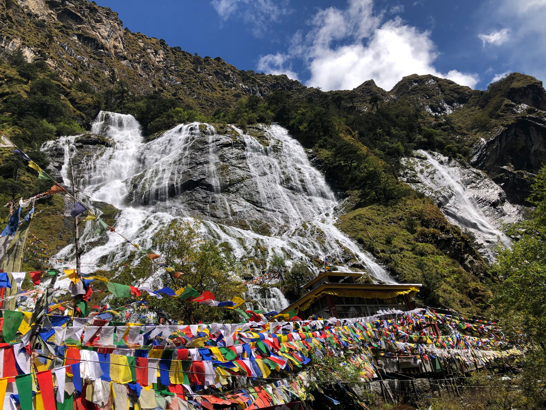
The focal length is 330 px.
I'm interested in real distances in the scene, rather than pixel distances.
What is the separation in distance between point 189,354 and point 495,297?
19702 millimetres

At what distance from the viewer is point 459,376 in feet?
50.8

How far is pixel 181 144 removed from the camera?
45.1m

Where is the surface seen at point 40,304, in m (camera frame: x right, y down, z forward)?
(-3.24, 1.38, 4.59)

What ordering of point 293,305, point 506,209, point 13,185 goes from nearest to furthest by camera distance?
point 293,305 < point 13,185 < point 506,209

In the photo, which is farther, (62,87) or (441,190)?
(62,87)

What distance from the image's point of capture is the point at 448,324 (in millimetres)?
15727

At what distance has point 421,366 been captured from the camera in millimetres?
14867

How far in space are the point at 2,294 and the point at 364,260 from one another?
2712 cm

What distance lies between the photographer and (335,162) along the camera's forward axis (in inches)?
1778

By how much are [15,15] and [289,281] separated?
79173 mm

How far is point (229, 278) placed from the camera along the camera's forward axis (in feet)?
54.7

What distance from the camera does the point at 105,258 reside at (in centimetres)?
2441

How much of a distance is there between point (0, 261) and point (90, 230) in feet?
83.6

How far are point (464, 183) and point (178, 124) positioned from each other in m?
45.5

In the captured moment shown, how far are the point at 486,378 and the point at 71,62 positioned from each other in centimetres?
8407

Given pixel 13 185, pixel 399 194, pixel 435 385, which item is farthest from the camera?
pixel 399 194

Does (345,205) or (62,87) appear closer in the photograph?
(345,205)

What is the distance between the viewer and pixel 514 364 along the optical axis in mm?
16500

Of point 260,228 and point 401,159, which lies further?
point 401,159

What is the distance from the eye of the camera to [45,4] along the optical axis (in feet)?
257

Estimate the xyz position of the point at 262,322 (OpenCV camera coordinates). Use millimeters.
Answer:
(-261, 3046, 8523)

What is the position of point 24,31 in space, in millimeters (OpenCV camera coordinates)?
(-48452, -33842, 64188)
